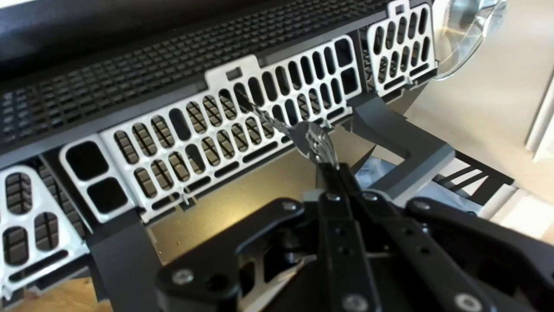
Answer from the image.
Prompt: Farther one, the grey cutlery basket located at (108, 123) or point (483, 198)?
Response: Point (483, 198).

